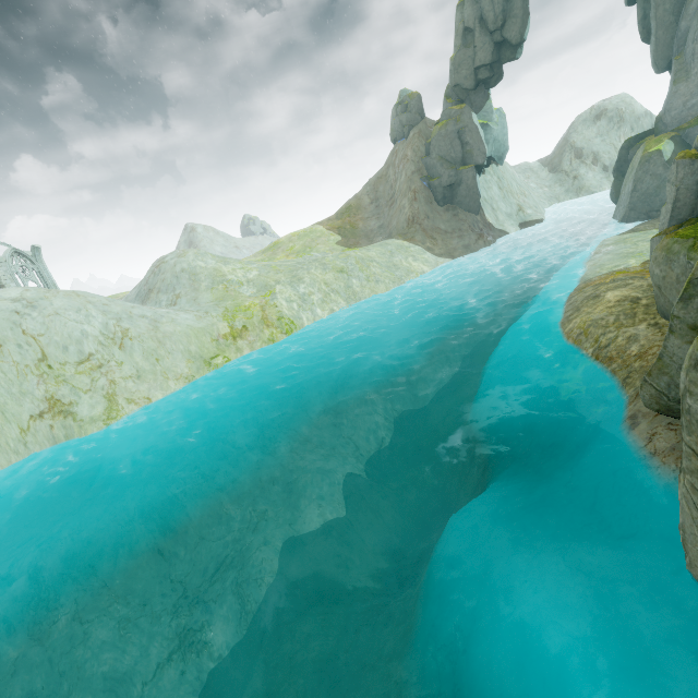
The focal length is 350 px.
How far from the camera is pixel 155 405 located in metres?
20.4

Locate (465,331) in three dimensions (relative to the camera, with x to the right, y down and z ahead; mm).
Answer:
(9828, -1523, 29531)

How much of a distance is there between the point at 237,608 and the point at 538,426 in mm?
13909

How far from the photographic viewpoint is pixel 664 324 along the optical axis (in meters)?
10.7

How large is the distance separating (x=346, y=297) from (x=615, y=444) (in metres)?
23.2

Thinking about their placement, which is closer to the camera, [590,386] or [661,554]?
[661,554]

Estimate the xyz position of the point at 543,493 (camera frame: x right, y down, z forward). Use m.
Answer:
(5.39, 4.00, 9.66)

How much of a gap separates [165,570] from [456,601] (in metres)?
13.2

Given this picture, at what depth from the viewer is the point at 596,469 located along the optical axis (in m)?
8.81

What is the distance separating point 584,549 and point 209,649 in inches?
558

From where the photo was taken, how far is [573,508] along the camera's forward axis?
8.50m

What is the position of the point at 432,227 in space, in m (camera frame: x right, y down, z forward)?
(9.27, -13.51, 38.78)

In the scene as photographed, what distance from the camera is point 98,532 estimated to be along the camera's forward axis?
15.4 metres

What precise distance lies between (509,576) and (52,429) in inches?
868

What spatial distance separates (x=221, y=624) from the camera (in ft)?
45.6

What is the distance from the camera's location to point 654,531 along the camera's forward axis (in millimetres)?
6863

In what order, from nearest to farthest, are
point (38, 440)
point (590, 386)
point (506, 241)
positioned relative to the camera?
point (590, 386) → point (38, 440) → point (506, 241)

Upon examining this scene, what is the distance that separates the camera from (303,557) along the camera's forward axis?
1531cm

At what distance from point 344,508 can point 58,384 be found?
56.0ft

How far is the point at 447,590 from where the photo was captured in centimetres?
934

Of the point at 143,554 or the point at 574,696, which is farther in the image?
the point at 143,554

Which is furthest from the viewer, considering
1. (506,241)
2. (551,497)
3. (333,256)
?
(506,241)

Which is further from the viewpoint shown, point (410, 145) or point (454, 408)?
point (410, 145)
